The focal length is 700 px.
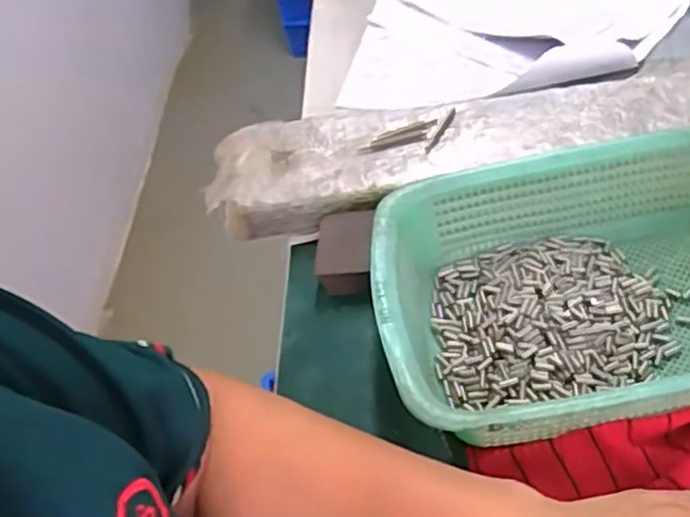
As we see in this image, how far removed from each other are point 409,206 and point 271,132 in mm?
182

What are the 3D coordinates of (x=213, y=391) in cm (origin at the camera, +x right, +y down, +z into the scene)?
(-6.9, 7.5, 39.4)

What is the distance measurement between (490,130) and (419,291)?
186 mm

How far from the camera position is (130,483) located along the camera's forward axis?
0.828ft

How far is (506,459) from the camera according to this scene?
42.2 cm

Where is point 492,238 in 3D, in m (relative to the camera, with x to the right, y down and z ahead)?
(0.118, -0.015, 0.546)

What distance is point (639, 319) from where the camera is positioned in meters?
0.474

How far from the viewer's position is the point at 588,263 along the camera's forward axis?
0.515m

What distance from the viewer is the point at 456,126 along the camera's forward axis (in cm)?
62.2

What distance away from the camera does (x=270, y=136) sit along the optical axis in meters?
0.644

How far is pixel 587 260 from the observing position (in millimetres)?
517

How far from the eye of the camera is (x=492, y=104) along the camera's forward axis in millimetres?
633

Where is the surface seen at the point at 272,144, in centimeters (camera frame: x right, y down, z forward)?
(-5.5, -9.3, 63.6)

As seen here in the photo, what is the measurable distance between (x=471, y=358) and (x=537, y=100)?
0.277m

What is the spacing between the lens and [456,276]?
53.9 cm

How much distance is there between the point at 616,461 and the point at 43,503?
31.0cm
